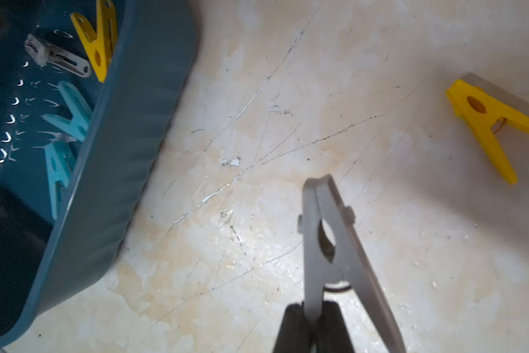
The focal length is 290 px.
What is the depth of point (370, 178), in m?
0.176
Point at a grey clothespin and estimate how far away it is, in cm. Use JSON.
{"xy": [334, 264], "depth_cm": 8.4}
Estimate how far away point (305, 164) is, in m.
0.185
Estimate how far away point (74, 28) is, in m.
0.222
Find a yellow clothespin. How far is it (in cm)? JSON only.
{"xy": [477, 106], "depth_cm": 15.3}
